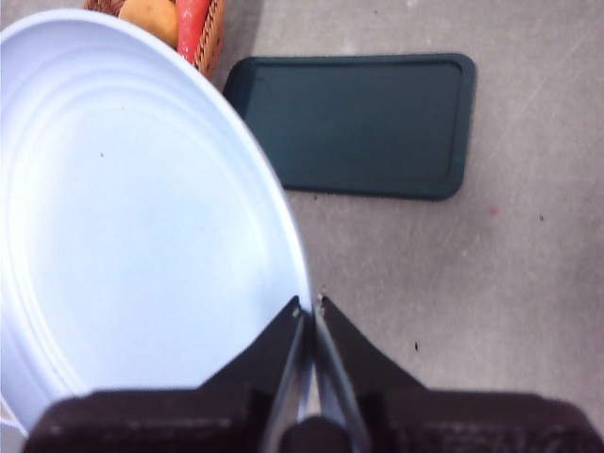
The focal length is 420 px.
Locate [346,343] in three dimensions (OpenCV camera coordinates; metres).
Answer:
(0.009, 0.027, 0.098)

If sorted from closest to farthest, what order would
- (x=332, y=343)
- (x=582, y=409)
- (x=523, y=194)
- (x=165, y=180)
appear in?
1. (x=332, y=343)
2. (x=165, y=180)
3. (x=582, y=409)
4. (x=523, y=194)

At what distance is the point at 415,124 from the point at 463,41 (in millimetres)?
112

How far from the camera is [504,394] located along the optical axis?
0.059 metres

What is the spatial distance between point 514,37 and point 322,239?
0.282m

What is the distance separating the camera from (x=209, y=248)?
0.533 ft

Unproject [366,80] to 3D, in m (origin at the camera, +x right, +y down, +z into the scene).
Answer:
(0.060, -0.153, 0.451)

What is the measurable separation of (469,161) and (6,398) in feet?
1.217

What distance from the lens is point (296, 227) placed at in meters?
0.124

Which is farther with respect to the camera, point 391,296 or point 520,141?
point 520,141

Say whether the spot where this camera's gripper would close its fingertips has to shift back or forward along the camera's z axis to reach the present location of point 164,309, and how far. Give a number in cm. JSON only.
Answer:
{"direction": "forward", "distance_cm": 4.3}

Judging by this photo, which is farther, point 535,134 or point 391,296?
point 535,134

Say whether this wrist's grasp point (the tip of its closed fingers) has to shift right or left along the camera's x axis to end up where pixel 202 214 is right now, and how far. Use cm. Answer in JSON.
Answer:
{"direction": "left", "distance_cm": 4.0}

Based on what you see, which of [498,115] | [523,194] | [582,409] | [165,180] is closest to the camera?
[165,180]

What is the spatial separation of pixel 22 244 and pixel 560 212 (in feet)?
1.224

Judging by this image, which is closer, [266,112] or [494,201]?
[494,201]

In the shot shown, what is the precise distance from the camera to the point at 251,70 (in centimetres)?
49.7

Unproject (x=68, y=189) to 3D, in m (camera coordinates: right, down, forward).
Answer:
(-0.103, -0.015, 0.183)

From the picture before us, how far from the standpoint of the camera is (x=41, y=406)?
0.193m

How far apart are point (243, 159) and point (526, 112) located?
34.6cm

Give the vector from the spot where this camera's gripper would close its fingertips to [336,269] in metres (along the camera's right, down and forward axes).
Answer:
(0.024, 0.014, 0.247)

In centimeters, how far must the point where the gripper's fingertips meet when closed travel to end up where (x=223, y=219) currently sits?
4.8

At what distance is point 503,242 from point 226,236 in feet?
0.902

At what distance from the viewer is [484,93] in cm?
41.3

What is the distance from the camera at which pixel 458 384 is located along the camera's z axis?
1.052ft

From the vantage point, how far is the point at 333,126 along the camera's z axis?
437 millimetres

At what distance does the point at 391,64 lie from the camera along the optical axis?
450mm
